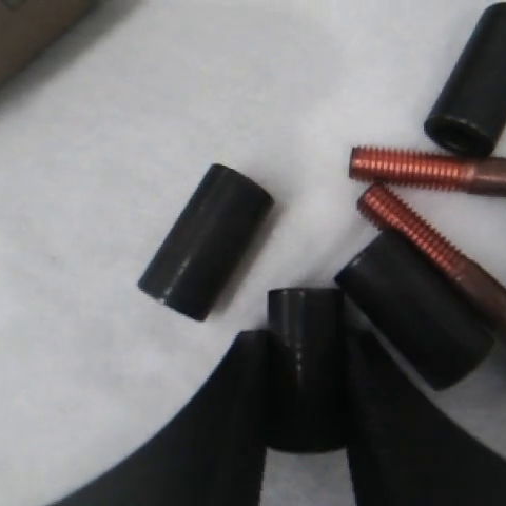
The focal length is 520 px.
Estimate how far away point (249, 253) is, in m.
0.129
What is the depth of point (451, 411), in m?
0.123
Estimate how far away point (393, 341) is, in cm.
11.2
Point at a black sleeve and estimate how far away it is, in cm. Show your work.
Location: (307, 370)
Opposite edges: (305, 287), (308, 452)
Size in pixels = √((308 - 305)² + (452 - 287)²) = 165 px
Real size ≈ 3.2 cm
Distance = focal length × real size / size in pixels = 520 × 3.2 / 165 = 10.1 cm
